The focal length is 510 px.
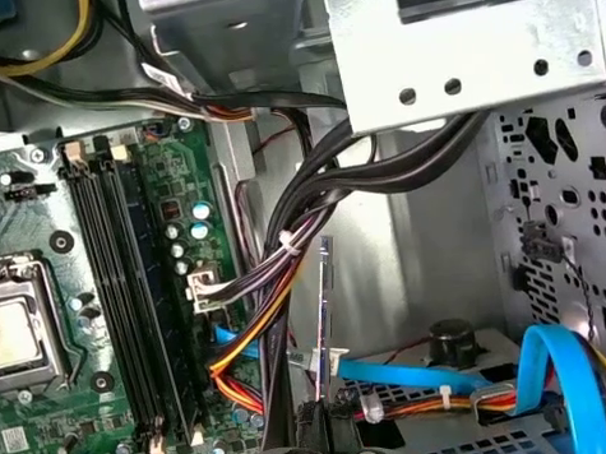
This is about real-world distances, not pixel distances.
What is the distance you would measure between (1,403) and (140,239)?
11.9 centimetres

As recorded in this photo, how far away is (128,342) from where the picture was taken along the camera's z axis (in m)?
0.253

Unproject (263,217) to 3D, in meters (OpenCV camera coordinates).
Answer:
(-0.020, -0.005, 0.264)

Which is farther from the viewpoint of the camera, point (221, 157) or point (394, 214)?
point (394, 214)

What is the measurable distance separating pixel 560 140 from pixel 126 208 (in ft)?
0.650

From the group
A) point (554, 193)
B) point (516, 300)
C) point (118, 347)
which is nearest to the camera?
point (554, 193)

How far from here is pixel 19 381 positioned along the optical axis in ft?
0.856

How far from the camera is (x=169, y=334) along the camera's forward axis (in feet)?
0.824

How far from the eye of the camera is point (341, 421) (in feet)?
0.428

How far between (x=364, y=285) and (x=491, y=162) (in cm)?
9.6

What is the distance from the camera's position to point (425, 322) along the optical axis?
0.932 feet

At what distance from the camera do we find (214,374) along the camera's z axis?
0.767ft

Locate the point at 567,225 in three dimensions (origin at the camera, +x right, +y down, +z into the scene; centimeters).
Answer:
(11.8, -0.1, 22.4)

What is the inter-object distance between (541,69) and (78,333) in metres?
0.246

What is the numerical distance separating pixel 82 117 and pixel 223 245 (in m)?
0.096

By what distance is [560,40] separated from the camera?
0.109m

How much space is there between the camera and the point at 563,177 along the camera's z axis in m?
0.220

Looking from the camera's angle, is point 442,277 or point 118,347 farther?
point 442,277

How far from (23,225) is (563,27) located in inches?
9.81

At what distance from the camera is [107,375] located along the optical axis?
265 mm

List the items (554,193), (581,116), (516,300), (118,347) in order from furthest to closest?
(516,300)
(118,347)
(554,193)
(581,116)

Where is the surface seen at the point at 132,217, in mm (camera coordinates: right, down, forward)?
(-81, -5, 241)

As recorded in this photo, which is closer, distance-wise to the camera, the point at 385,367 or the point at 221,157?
the point at 385,367
